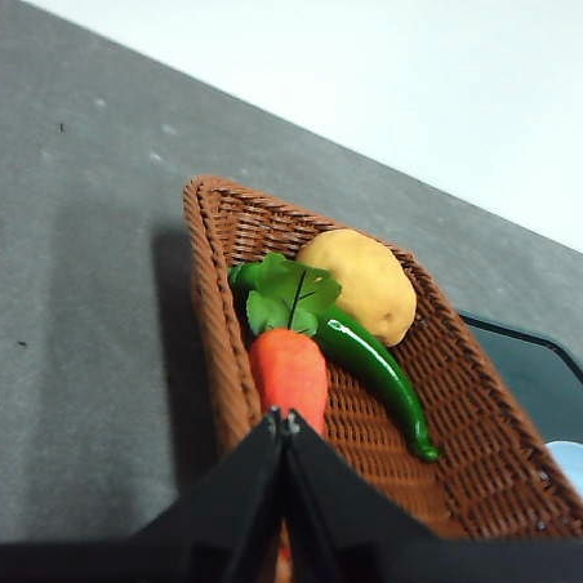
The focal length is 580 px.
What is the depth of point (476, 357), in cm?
37.1
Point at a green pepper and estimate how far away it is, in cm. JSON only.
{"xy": [375, 368], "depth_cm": 35.7}
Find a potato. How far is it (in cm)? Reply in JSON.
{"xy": [363, 283], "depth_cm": 36.8}
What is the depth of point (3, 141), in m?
0.405
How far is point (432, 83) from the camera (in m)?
0.820
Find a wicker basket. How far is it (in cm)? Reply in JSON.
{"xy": [480, 452], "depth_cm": 33.6}
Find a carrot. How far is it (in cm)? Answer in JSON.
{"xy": [290, 370], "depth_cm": 28.3}
